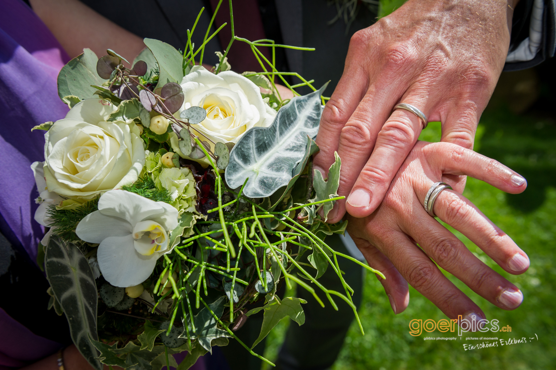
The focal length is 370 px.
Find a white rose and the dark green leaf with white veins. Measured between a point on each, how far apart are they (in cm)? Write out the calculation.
White rose: pixel (91, 152), depth ~ 22.4 cm
Dark green leaf with white veins: pixel (74, 294), depth ~ 23.9 cm
Gap in the image plane ~ 9.2 cm
Depth gap = 23.9 - 22.4 = 1.5 cm
Total distance = sqrt(gap in the image plane**2 + depth gap**2) = sqrt(9.2**2 + 1.5**2) = 9.3 cm
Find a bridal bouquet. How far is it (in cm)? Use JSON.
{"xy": [179, 205], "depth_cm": 23.1}
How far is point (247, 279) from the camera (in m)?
0.250
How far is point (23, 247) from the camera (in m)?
0.297
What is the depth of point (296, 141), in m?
0.271
